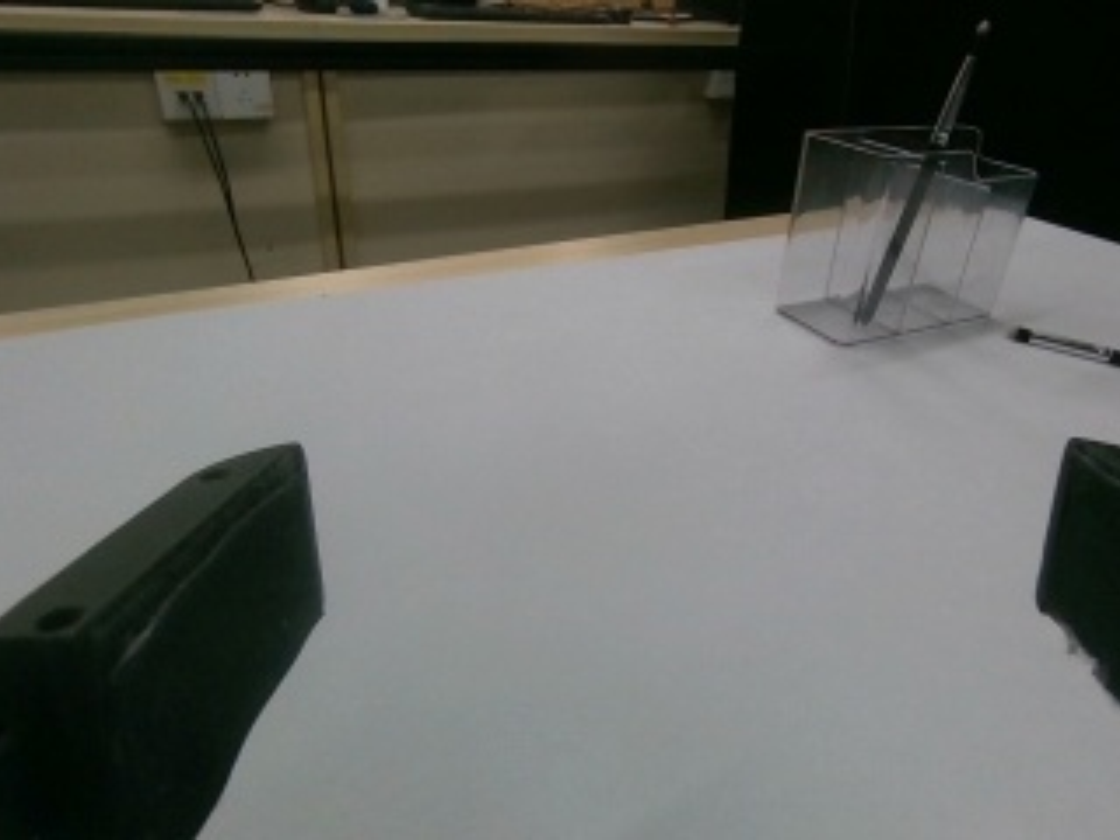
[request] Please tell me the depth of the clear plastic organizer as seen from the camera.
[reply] Approx. 37.9 cm
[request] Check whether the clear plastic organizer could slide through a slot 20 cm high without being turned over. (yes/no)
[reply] Yes
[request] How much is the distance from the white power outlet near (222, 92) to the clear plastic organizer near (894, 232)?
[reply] Approx. 125.9 cm
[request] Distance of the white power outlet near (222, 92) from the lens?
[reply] Approx. 125.7 cm
